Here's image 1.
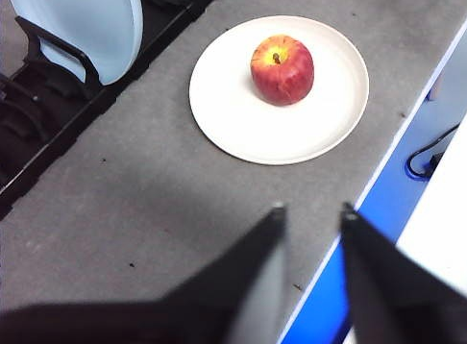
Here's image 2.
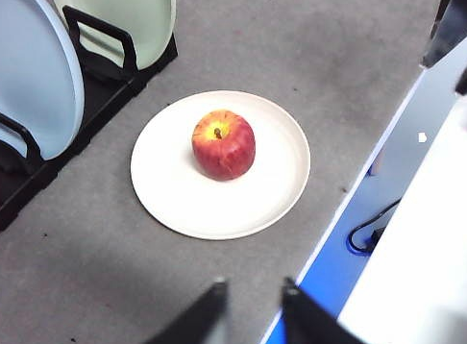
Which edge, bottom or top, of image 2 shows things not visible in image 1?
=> top
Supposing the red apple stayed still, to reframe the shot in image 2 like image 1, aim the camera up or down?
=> down
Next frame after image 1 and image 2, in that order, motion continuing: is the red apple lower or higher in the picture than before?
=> lower
